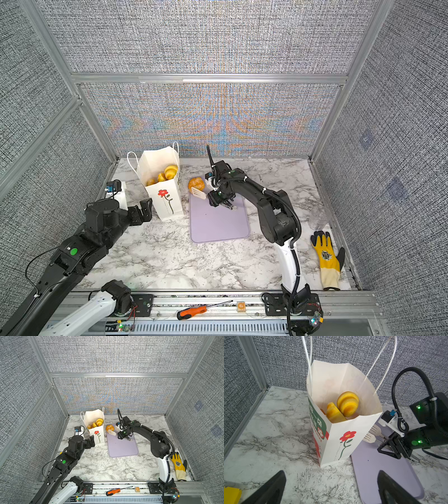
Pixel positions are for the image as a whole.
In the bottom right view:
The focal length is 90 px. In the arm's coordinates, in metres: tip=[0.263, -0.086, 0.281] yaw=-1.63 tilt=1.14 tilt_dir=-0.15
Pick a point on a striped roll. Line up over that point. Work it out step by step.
Striped roll: at (347, 405)
Spot straight below the gripper: (313, 492)
Gap right in the image ≈ 0.061 m
Gap up in the image ≈ 0.162 m
Image right, in the arm's axes = (cos(yaw), sin(yaw)) = (cos(-1.63), sin(-1.63)) = (-0.059, -0.998)
Image up, in the arm's axes = (-sin(yaw), cos(yaw)) = (0.998, -0.059)
Move = gap right × image right + gap up × image up = 0.061 × (-0.059, -0.998) + 0.162 × (0.998, -0.059) = (0.158, -0.070) m
Target = tip + move = (0.263, -0.086) + (0.158, -0.070) = (0.421, -0.156) m
Length of the move = √(0.158² + (-0.070)²) = 0.173 m
Lined up already (within 0.02 m)? 0.173 ≥ 0.02, so no
